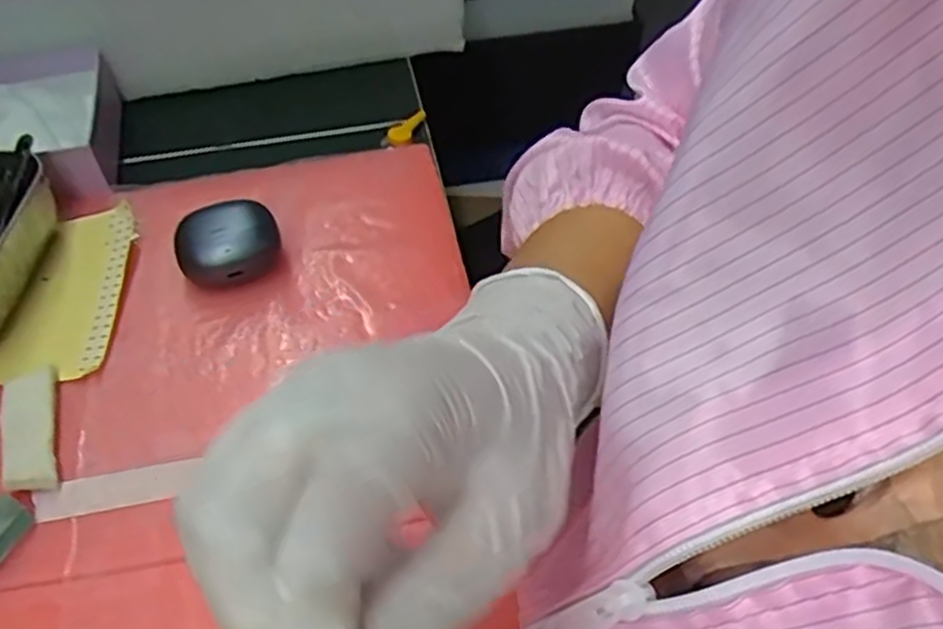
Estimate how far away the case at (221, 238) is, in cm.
41.7
